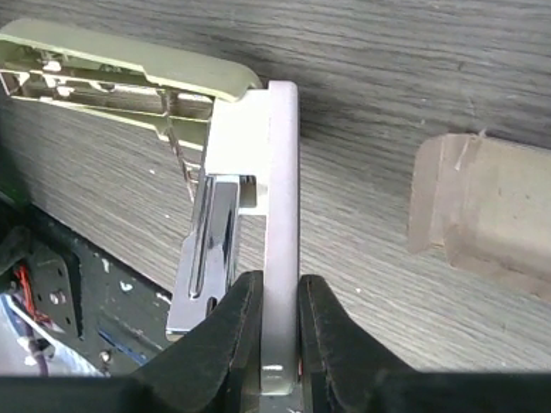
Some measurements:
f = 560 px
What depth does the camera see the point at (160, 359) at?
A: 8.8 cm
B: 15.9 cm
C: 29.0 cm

A

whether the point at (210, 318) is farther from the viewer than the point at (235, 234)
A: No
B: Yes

A

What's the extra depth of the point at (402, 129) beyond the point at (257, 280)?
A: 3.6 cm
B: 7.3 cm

A

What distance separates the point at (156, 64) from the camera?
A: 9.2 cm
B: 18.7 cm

B

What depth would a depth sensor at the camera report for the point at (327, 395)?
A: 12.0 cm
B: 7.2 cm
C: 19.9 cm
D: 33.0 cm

B

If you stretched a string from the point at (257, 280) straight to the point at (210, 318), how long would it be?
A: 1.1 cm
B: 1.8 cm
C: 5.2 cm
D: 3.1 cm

D

